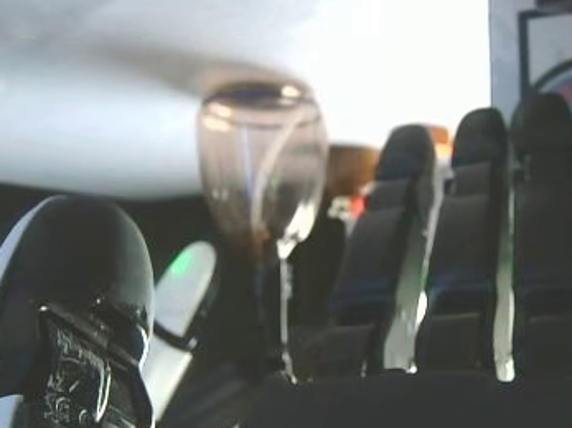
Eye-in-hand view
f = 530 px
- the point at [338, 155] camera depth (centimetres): 48.8
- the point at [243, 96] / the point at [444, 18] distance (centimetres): 14.4
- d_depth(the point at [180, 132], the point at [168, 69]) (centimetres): 14.2
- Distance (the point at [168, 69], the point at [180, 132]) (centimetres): 14.4
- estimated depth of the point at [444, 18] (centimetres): 23.9
